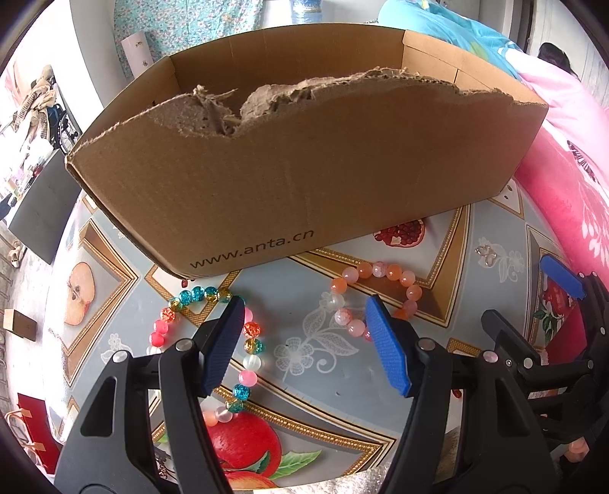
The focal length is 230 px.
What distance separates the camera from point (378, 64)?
9.20 inches

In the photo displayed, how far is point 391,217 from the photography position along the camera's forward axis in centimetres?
15.0

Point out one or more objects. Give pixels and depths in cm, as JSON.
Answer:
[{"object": "torn cardboard box", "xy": [305, 160], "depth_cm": 8.9}, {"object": "patterned table", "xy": [324, 361], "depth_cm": 11.8}]

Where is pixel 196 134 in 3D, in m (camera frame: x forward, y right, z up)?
(0.064, -0.036, 0.035)

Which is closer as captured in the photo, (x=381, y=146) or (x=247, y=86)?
(x=381, y=146)

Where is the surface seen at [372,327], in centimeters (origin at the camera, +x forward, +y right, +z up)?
(10.9, 3.3, -4.3)

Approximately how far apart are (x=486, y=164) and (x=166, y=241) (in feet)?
0.69

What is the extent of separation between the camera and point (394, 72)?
0.205 ft

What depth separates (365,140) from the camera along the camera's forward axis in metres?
0.09

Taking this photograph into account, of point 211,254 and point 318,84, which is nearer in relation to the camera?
point 318,84

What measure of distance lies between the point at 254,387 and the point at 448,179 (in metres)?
0.17

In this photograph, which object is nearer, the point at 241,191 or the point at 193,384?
the point at 193,384

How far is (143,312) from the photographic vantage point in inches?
5.29

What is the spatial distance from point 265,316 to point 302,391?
0.165ft

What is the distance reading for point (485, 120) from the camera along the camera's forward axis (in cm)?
8.7

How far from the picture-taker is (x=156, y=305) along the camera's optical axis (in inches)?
5.42

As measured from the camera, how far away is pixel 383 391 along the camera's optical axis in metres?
0.10

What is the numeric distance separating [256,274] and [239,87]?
0.733 ft
